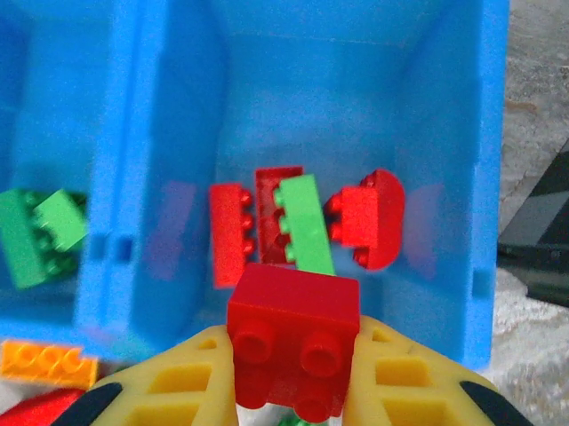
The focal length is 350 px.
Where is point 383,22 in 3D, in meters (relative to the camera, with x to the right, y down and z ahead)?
(0.066, -0.128, 0.231)

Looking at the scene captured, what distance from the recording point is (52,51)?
25.9 cm

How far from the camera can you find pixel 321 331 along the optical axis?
3.19 inches

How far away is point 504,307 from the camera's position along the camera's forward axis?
0.24 metres

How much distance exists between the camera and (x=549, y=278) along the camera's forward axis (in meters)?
0.19

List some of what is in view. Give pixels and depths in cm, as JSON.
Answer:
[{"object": "red lego", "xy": [293, 342], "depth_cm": 8.3}]

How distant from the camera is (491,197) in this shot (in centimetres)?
13.7

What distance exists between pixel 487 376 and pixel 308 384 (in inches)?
8.49

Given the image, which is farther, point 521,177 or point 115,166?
point 521,177

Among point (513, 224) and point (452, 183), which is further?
point (513, 224)

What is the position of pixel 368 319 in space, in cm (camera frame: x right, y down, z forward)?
(2.2, 2.8, 9.0)

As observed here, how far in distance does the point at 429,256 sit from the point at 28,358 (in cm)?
26.0

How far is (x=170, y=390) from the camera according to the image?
0.07 m

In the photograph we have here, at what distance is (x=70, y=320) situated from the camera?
0.20 m

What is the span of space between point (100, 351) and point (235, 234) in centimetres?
9.9

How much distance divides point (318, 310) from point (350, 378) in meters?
0.02

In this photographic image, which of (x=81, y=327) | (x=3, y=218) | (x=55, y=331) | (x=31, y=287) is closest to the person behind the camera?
(x=81, y=327)

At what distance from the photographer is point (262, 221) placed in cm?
22.6
